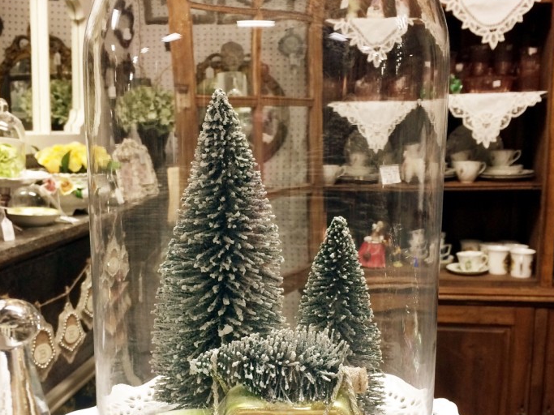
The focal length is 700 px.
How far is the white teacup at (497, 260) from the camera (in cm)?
225.6
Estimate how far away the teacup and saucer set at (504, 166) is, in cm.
225.4
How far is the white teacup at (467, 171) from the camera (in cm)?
222.3
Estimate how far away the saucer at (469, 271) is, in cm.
225.8
